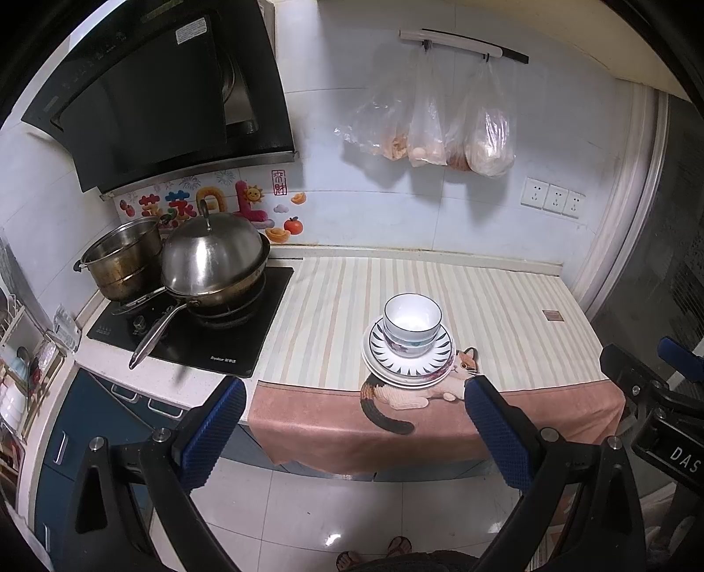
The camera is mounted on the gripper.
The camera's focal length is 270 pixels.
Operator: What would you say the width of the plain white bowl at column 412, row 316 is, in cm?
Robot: The true width of the plain white bowl at column 412, row 316 is 11.2 cm.
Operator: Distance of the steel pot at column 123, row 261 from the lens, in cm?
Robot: The steel pot at column 123, row 261 sits 53.6 cm from the camera.
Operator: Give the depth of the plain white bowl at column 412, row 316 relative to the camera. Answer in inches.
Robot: The distance between the lens and the plain white bowl at column 412, row 316 is 21.6 in.
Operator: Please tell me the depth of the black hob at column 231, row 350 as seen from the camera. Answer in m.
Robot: The estimated depth of the black hob at column 231, row 350 from the camera is 0.581 m.
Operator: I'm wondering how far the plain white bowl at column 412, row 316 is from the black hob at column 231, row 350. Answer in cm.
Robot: Taking depth into account, the black hob at column 231, row 350 and the plain white bowl at column 412, row 316 are 41.5 cm apart.
